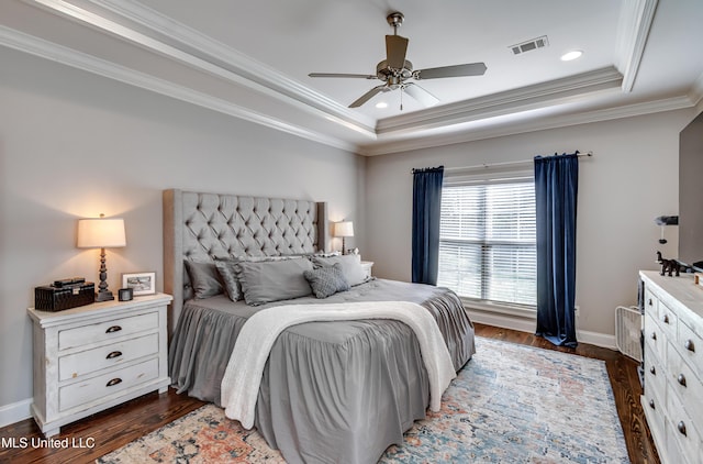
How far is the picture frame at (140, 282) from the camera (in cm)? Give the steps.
Edge pixels: (121, 284), (155, 284)
Actual size ≈ 27.5 cm
Size in pixels = 155 − 121 = 34 px
Focal length ≈ 330 px
Depth = focal length × actual size / size in pixels = 330 × 27.5 / 34 = 266.9 cm
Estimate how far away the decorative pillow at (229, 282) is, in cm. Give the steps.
Edge pixels: (226, 259), (232, 301)
Actual size ≈ 36.2 cm
Size in pixels = √((232 − 226)² + (301 − 259)²) = 42 px
Depth = focal length × actual size / size in pixels = 330 × 36.2 / 42 = 284.4 cm
